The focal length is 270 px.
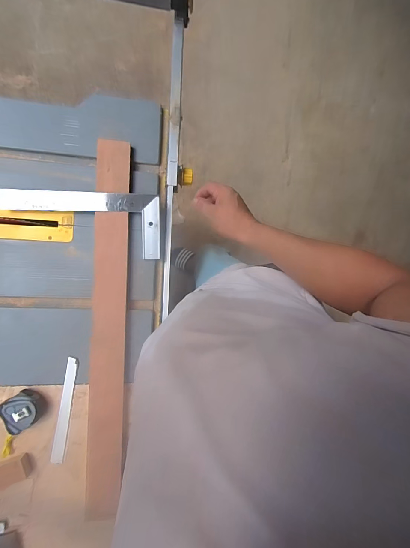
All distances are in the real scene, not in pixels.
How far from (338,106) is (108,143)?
4.788ft

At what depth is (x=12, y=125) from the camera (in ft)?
1.80

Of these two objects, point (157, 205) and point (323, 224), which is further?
point (323, 224)

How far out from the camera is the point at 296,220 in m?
1.46

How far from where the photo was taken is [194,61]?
1.40 meters

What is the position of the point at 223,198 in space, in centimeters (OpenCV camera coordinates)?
(3.2, -12.7, 45.4)

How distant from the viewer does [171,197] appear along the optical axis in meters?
0.61

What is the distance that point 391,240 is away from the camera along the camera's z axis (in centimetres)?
147.2

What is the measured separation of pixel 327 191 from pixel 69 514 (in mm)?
1611

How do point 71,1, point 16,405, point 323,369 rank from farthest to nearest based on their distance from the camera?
1. point 71,1
2. point 16,405
3. point 323,369

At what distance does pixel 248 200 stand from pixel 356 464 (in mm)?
1436

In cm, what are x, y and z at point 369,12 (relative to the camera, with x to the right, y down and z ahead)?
(91.9, -146.0, 150.0)

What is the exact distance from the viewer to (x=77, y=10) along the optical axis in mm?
1380

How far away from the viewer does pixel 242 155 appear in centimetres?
144.8

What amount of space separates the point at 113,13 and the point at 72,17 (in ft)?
0.71

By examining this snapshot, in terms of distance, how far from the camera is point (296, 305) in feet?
1.17

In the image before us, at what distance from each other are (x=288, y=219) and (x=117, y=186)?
1116mm

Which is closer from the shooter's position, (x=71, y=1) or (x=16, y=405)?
(x=16, y=405)

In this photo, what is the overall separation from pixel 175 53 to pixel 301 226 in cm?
105.8

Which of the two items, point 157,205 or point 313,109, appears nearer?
point 157,205

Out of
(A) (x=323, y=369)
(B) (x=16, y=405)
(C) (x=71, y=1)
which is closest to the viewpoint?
(A) (x=323, y=369)

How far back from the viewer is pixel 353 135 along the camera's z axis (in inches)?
58.01

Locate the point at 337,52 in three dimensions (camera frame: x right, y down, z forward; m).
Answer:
(0.730, -1.211, 1.474)
